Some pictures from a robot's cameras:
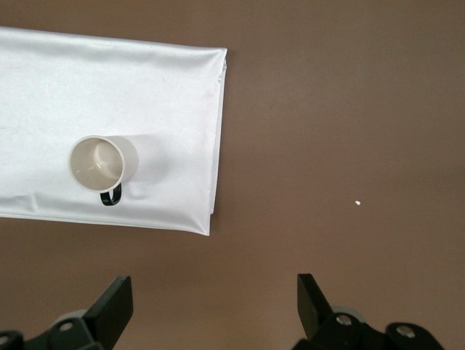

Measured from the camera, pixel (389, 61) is 51.9 centimetres away.
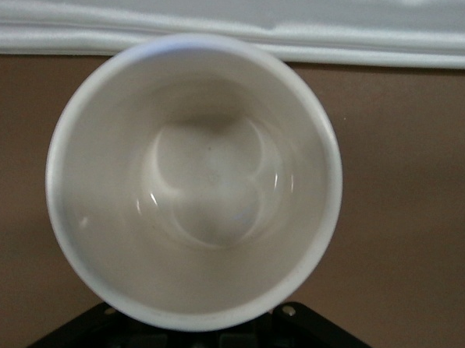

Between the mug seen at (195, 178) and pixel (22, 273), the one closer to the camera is the mug seen at (195, 178).
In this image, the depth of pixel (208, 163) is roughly 16.6 centimetres.
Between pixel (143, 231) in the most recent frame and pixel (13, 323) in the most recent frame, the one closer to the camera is pixel (143, 231) in the most recent frame.
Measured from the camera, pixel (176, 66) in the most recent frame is 9.9 centimetres away.
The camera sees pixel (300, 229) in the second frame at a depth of 10.7 centimetres.
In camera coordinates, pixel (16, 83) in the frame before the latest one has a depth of 51.2 centimetres.
